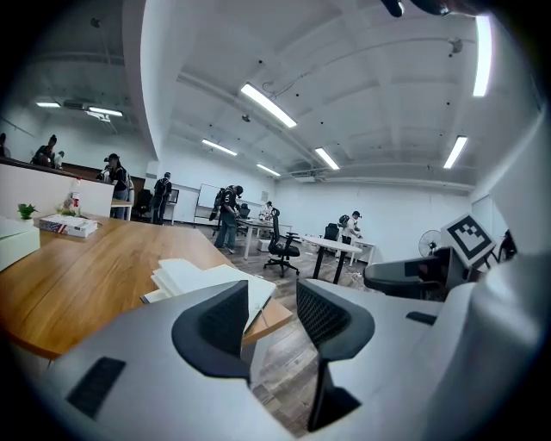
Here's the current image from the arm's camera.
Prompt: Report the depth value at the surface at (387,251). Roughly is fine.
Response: 3.2 m

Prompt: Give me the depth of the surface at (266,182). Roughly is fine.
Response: 6.3 m

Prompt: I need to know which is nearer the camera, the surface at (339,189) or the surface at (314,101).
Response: the surface at (314,101)

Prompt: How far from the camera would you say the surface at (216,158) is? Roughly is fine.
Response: 4.6 m

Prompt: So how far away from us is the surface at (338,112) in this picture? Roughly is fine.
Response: 2.4 m

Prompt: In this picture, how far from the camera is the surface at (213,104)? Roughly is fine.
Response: 2.5 m

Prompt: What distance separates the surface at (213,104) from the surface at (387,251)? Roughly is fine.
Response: 6.4 m

